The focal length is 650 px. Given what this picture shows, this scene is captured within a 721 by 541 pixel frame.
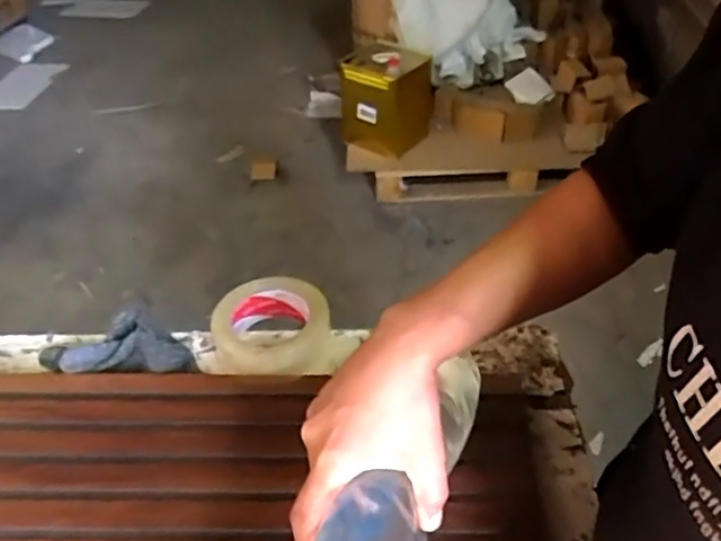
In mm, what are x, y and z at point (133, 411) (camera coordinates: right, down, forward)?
(-198, 124, 578)

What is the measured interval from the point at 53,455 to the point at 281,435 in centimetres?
18.5

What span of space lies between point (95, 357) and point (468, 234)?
1.67 meters

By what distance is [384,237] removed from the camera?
2.10 meters

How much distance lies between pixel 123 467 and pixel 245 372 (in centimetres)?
12.7

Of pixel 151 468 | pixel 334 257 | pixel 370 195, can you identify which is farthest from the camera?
pixel 370 195

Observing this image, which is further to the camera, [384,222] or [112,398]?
[384,222]

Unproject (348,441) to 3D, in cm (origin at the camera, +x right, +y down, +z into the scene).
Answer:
(-0.7, 9.9, 37.5)

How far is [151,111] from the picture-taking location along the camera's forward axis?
2785 millimetres

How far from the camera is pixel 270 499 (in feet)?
1.67

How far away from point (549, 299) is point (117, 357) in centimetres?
41.1

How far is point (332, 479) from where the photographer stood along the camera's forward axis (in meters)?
0.38

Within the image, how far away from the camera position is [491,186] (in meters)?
2.31

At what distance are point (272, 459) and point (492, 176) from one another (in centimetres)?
191.8

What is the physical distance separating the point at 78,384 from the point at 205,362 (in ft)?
0.37

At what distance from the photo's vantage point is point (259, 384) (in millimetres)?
596

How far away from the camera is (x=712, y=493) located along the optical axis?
9.48 inches

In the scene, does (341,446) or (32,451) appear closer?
(341,446)

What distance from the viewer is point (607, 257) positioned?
0.43m

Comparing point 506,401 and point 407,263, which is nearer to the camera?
point 506,401

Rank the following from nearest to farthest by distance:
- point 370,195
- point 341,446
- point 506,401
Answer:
1. point 341,446
2. point 506,401
3. point 370,195

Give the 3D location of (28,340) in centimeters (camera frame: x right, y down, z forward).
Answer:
(-33.2, 7.1, 66.9)

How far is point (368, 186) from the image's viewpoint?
229.1cm
